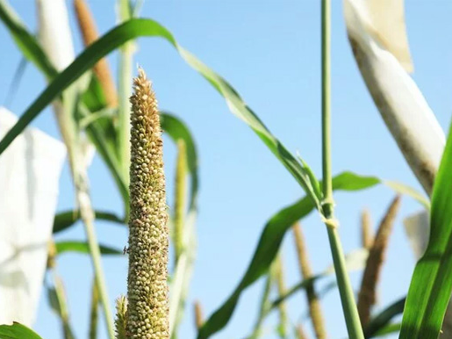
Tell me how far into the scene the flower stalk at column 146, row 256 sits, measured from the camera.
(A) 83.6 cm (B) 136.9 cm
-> (A)
